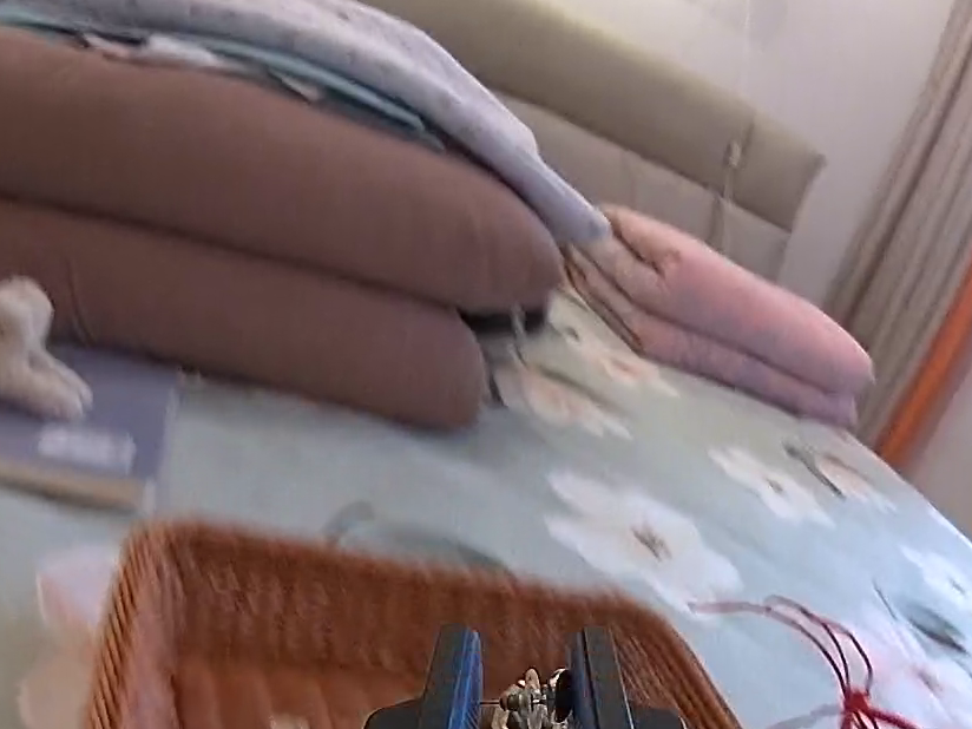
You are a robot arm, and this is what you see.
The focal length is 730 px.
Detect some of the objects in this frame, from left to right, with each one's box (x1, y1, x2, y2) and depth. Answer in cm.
1. pink folded blanket: [567, 251, 856, 428]; 132.1 cm
2. pink folded blanket: [576, 206, 872, 398]; 128.4 cm

